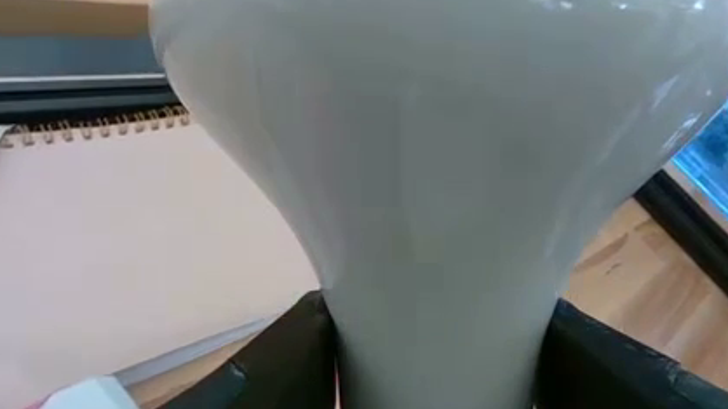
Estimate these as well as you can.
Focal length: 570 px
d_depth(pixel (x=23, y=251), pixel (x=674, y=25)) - 15.2 centimetres.
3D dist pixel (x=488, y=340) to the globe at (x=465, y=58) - 4.2 centimetres.
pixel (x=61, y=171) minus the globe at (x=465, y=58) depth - 18.4 centimetres.
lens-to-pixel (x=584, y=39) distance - 6.2 centimetres.
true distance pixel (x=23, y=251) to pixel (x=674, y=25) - 22.8 centimetres.
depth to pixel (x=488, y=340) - 8.2 centimetres.
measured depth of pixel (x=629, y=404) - 6.7 centimetres.
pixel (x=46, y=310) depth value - 20.2 centimetres.
